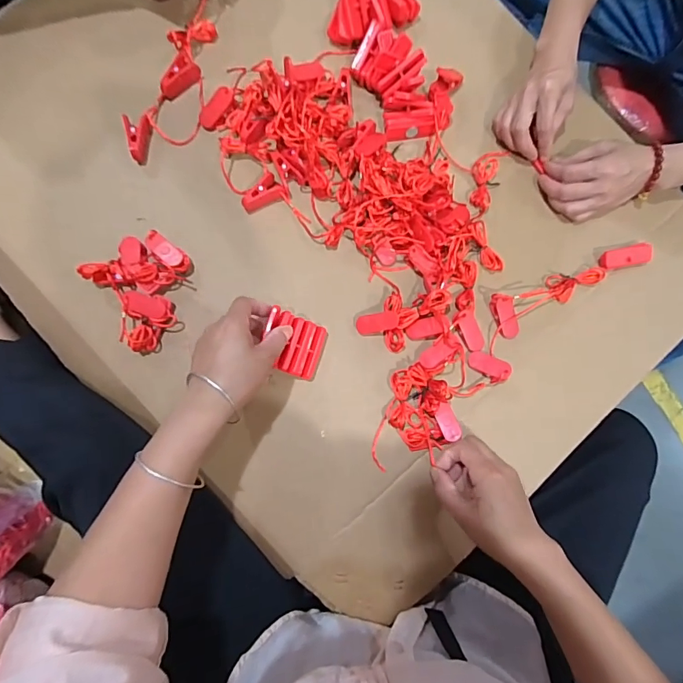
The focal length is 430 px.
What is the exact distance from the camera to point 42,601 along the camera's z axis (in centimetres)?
30.4

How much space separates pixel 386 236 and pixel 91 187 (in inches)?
13.21

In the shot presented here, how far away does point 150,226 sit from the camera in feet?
1.73

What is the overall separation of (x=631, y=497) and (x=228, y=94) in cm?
65.9

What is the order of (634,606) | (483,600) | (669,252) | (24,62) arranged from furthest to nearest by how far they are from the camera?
(634,606) > (24,62) > (669,252) > (483,600)

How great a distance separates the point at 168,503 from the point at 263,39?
1.758 feet

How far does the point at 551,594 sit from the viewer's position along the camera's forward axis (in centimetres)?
34.0

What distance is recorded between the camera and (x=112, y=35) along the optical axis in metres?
0.55

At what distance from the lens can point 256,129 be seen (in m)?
0.51

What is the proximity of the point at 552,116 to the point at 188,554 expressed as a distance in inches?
24.03

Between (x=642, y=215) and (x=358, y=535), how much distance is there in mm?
507

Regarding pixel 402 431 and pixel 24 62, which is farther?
pixel 24 62

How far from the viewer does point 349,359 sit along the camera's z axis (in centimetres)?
48.4

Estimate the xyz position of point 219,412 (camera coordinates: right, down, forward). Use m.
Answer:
(-0.101, 0.062, 0.372)

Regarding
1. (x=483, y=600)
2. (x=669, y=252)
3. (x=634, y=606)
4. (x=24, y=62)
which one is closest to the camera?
(x=483, y=600)

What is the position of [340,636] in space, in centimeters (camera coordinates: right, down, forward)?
(0.0, 30.5, 41.9)

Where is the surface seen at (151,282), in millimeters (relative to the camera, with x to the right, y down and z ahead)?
(-197, -59, 486)

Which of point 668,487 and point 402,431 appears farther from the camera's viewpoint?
point 668,487

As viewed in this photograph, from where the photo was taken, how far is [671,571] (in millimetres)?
805

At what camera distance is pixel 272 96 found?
51.3 cm

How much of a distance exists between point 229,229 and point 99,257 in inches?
5.62

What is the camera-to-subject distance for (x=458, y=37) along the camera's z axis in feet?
1.83

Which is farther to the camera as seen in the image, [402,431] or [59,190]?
[59,190]
